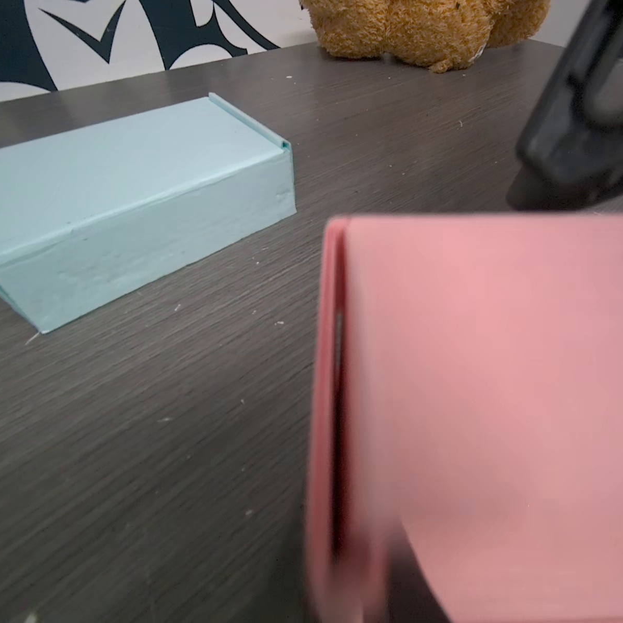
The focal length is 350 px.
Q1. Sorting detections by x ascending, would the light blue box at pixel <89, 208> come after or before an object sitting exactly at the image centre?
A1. Before.

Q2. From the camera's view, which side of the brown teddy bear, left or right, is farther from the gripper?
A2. Right.

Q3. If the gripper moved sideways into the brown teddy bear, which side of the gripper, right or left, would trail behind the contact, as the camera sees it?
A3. Left.

